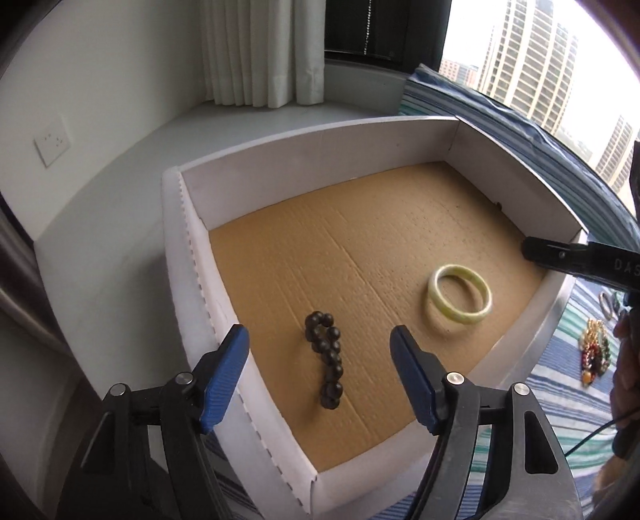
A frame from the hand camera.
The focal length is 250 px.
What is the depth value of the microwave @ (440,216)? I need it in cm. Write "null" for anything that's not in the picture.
null
Where in the image can you see the white box? Write "null" for anything that's not in the picture.
(188,224)
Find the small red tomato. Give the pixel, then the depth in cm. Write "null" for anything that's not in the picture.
null
